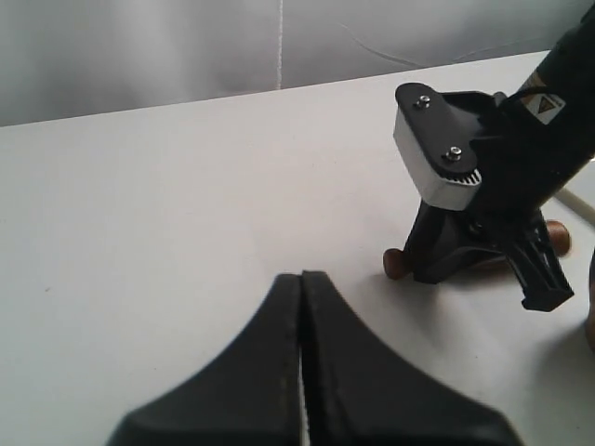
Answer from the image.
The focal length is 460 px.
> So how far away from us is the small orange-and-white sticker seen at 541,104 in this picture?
approx. 23.9 centimeters
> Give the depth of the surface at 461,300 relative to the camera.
approx. 35.4 centimeters
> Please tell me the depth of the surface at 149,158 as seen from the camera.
approx. 53.2 centimeters
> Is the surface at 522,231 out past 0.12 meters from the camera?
yes
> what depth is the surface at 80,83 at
approx. 64.8 centimeters
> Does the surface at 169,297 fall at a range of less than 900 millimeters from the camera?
yes
